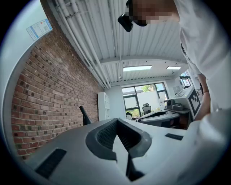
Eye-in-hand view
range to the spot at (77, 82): 43.5 in.
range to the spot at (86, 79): 58.5 in.
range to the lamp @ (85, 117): 21.9 in.
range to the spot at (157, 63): 85.7 in.
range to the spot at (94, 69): 71.8 in.
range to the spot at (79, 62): 46.9 in.
